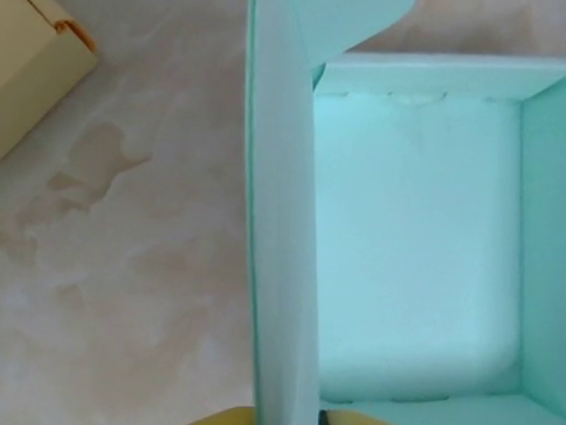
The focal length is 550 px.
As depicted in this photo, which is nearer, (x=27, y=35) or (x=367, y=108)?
(x=27, y=35)

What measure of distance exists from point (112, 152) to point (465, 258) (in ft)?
0.544

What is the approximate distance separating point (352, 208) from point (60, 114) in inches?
5.27

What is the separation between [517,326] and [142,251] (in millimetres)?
176

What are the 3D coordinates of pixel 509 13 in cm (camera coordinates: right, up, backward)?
(10.5, 9.2, -25.7)

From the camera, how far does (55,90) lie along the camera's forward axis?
9.00 inches

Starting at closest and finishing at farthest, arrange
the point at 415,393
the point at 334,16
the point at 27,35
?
the point at 334,16 → the point at 27,35 → the point at 415,393

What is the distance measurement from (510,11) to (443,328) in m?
0.150

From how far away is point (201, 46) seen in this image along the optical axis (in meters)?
0.245

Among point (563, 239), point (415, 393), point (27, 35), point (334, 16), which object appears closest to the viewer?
point (334, 16)

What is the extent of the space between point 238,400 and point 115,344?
0.060 meters

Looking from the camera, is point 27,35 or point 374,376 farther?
point 374,376

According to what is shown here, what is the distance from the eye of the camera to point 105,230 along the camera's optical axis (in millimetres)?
241

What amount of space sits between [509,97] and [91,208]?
0.192 meters

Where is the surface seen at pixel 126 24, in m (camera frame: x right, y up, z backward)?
(-0.068, 0.082, -0.243)

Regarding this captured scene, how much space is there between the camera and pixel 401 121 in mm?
251

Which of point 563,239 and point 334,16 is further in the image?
point 563,239

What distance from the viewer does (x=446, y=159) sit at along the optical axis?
252mm

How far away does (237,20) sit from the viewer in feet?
0.809

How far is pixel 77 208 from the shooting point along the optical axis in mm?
241

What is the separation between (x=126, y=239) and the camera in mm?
242

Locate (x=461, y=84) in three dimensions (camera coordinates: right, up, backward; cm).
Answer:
(7.5, 5.4, -23.3)

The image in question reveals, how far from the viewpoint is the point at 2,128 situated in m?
0.218
